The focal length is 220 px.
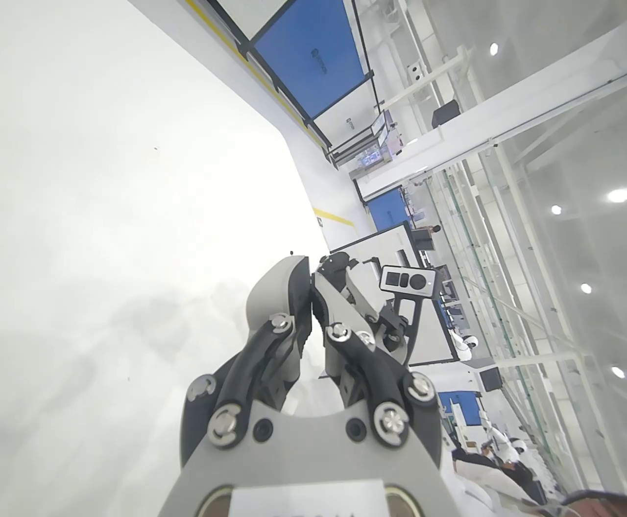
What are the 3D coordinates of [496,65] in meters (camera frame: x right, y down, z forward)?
(2.533, -2.651, 2.941)

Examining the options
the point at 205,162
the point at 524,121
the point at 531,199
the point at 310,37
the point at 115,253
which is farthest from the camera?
the point at 531,199

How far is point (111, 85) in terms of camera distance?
0.710 feet

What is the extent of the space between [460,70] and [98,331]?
15.767ft

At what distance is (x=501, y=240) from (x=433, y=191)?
134.6 centimetres

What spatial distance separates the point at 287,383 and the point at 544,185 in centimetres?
454.0

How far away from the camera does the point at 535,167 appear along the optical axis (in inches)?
120.60

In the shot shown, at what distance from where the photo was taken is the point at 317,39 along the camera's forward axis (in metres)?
1.812

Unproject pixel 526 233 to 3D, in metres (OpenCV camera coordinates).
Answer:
(3.334, -0.454, 3.327)

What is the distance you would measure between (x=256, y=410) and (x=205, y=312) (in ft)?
0.644

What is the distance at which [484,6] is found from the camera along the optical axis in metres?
2.860

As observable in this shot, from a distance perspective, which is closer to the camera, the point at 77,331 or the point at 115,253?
the point at 77,331

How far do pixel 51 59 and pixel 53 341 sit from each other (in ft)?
0.724

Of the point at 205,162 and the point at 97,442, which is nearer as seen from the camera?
the point at 97,442

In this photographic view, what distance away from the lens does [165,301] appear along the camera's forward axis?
0.203 m

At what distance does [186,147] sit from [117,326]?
0.751ft

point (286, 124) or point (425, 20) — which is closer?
point (286, 124)

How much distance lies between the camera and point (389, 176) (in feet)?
9.607

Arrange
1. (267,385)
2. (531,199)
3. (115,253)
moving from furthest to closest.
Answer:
(531,199) > (115,253) > (267,385)

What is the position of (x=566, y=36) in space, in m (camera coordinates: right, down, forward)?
(2.609, -2.297, 2.211)

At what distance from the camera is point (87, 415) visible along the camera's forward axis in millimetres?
140

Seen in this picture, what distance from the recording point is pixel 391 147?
9.381ft

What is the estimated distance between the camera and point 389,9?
10.535 feet
